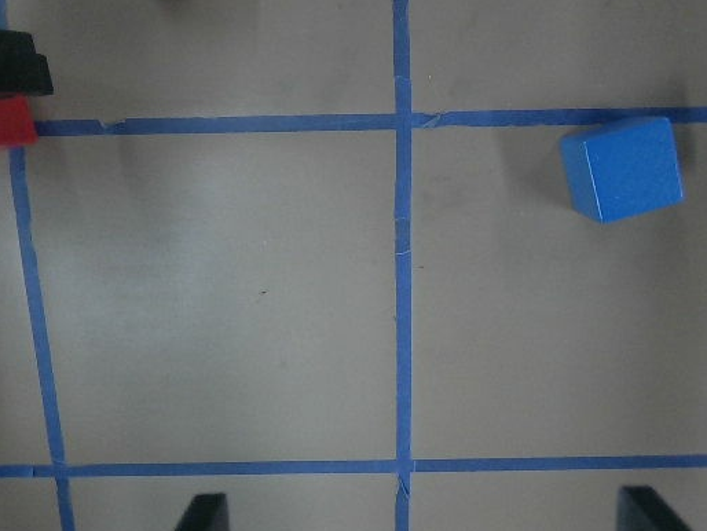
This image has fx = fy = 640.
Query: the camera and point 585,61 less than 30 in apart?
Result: yes
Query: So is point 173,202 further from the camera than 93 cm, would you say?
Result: no
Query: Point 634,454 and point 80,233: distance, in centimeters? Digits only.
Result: 40.8
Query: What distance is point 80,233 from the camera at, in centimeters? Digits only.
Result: 42.3
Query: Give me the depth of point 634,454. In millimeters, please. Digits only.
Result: 446
